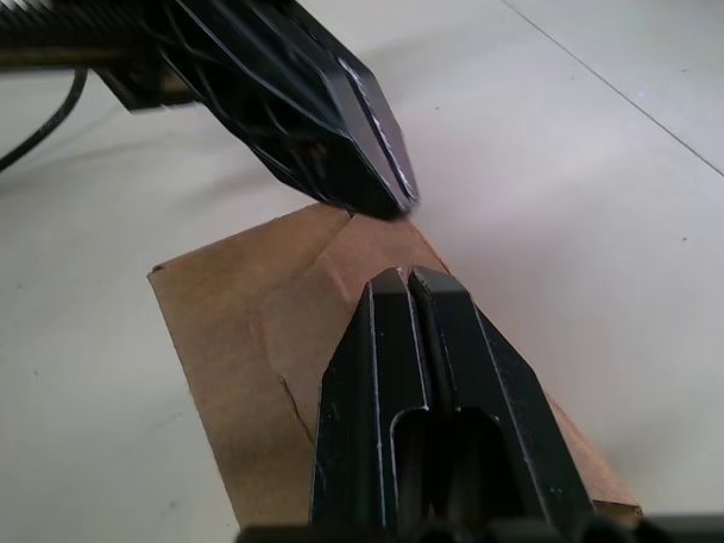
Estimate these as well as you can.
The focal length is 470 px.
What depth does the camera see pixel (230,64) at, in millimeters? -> 94 millimeters.
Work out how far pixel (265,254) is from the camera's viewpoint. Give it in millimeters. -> 115 millimeters.
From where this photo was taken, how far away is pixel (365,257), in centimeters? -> 11.5 centimeters.
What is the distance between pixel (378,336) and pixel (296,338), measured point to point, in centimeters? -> 3.6 centimeters.
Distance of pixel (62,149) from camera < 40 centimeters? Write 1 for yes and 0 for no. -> 1
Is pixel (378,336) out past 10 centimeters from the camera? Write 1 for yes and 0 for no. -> 0
